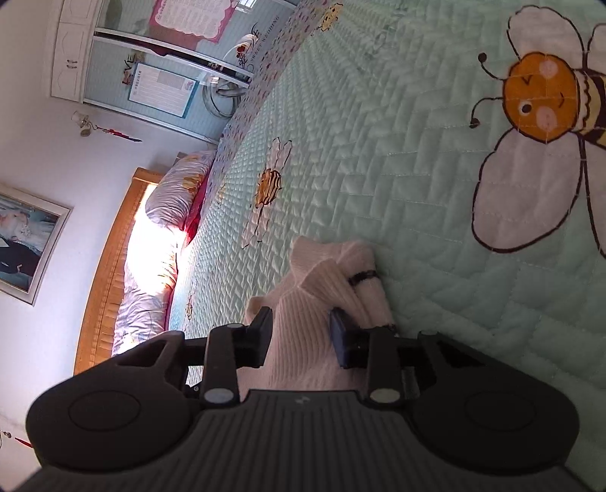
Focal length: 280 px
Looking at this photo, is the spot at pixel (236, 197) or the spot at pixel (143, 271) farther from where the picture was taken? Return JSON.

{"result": "spot at pixel (143, 271)"}

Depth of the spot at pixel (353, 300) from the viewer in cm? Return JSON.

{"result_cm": 13.1}

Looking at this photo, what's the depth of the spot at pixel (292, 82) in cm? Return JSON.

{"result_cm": 48.7}

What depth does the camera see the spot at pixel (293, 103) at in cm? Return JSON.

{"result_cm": 43.0}

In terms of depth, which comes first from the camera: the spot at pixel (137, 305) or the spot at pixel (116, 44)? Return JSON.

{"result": "spot at pixel (137, 305)"}

